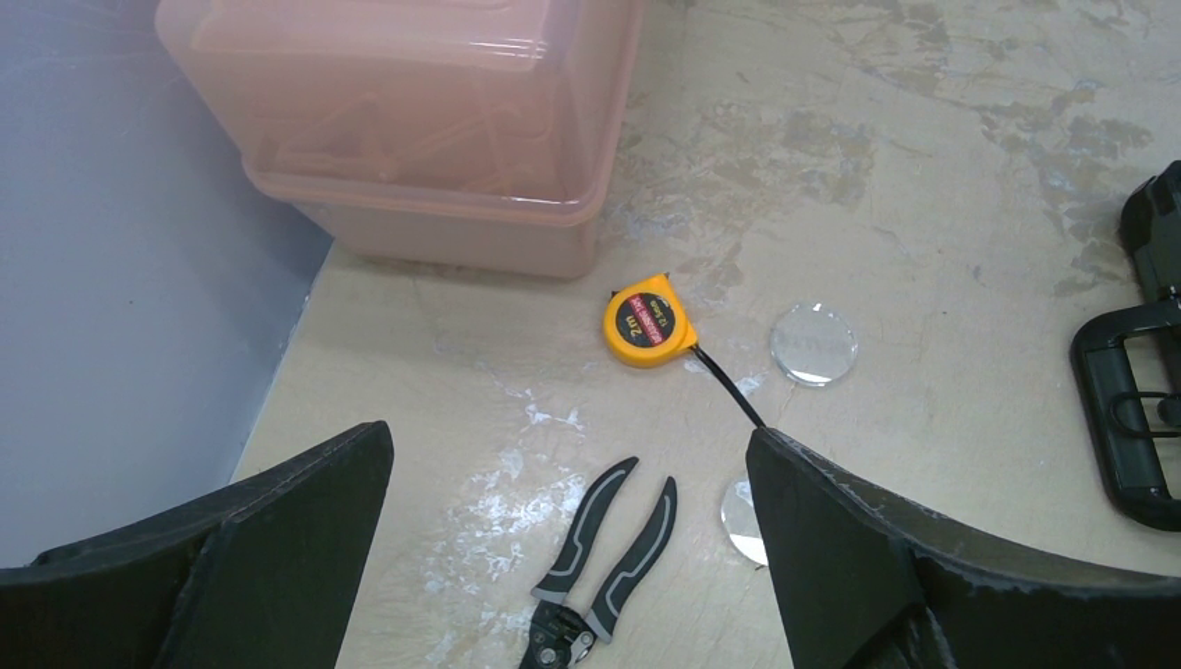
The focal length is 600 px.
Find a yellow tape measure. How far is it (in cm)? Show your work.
Location: (649, 333)
Edges: (608, 344), (682, 306)
Span in the image = sqrt((682 - 608)**2 + (344 - 306)**2) = 83 px
Real span ~ 5.7 cm
Distance from the camera = focal length * real span / span in the image = 600 * 5.7 / 83 = 41.2 cm
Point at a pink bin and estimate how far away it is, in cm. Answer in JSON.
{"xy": [419, 114], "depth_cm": 28.8}
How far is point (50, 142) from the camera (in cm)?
29.0
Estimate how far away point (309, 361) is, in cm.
43.5
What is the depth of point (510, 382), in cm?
42.2
